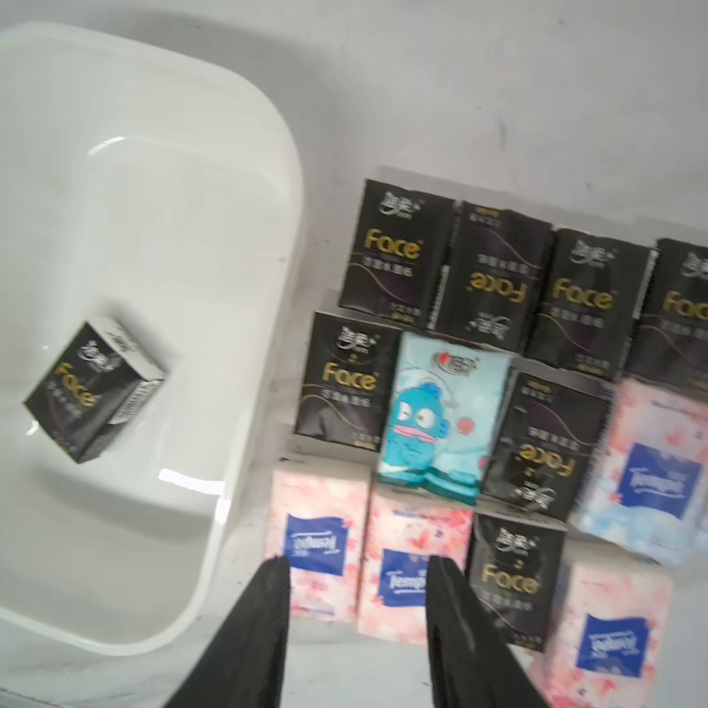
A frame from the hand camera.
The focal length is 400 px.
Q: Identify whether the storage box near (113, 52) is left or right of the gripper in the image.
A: Left
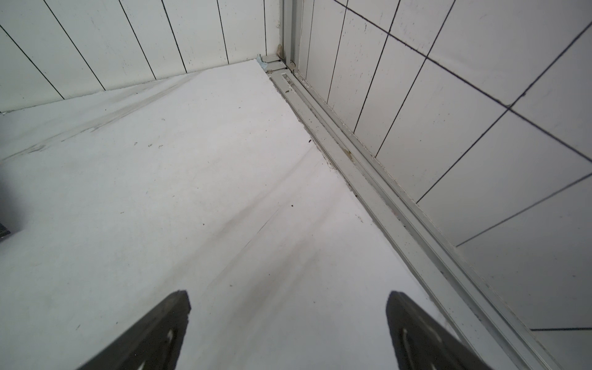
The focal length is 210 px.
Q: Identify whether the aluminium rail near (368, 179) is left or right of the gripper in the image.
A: Right
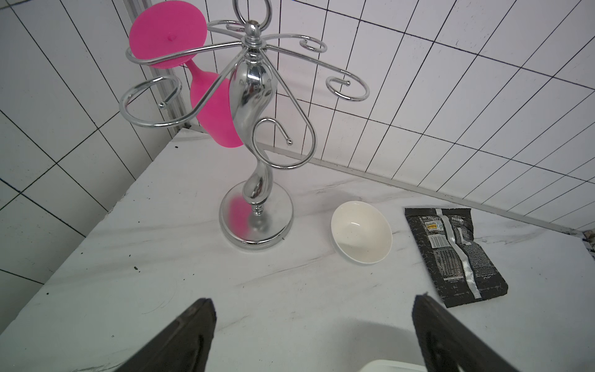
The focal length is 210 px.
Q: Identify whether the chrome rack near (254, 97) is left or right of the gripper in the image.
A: Left
